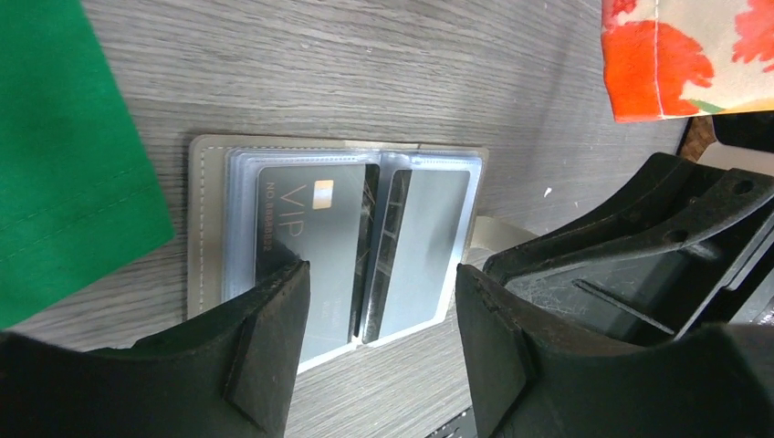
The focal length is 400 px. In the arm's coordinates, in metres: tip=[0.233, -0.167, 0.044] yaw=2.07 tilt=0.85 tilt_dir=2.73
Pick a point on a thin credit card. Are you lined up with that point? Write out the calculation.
Thin credit card: at (315, 198)
Going straight down, the gripper lands at: (342, 247)
Error right in the picture ~ -0.012 m
Error up in the picture ~ 0.025 m
Picture right, in the arm's axes = (cos(yaw), sin(yaw)) = (cos(2.07), sin(2.07)) = (-0.479, 0.878)
Picture up, in the arm's axes = (-sin(yaw), cos(yaw)) = (-0.878, -0.479)
Move = error right * picture right + error up * picture up = -0.012 * (-0.479, 0.878) + 0.025 * (-0.878, -0.479) = (-0.016, -0.023) m
Target = tip + move = (0.233, -0.167) + (-0.016, -0.023) = (0.217, -0.190) m
Distance to move = sqrt((-0.016)**2 + (-0.023)**2) = 0.028 m
Lined up (within 0.02 m)? 0.028 >= 0.02, so no
